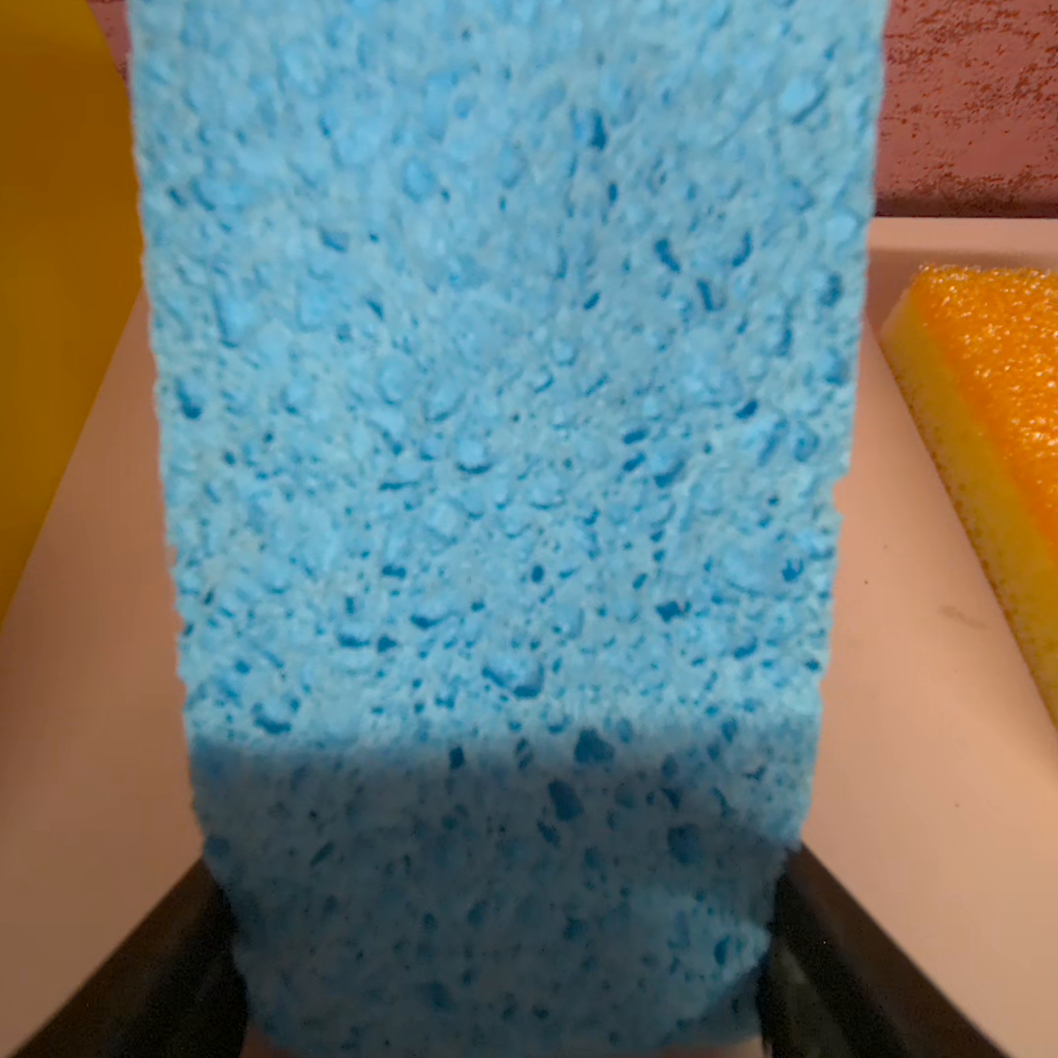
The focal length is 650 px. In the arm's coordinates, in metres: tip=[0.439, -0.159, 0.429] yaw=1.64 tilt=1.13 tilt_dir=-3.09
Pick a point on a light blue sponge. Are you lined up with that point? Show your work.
Light blue sponge: pixel (486, 409)
Spot straight below the gripper: (503, 847)
Error right in the picture: about -0.003 m
Error up in the picture: about 0.027 m
Picture right, in the arm's axes = (cos(yaw), sin(yaw)) = (cos(1.64), sin(1.64)) = (-0.069, 0.998)
Picture up, in the arm's axes = (-sin(yaw), cos(yaw)) = (-0.998, -0.069)
Move = error right * picture right + error up * picture up = -0.003 * (-0.069, 0.998) + 0.027 * (-0.998, -0.069) = (-0.027, -0.005) m
Target = tip + move = (0.439, -0.159) + (-0.027, -0.005) = (0.412, -0.164) m
Distance to move = sqrt((-0.027)^2 + (-0.005)^2) = 0.027 m
Lined up (within 0.02 m)? 0.027 >= 0.02, so no
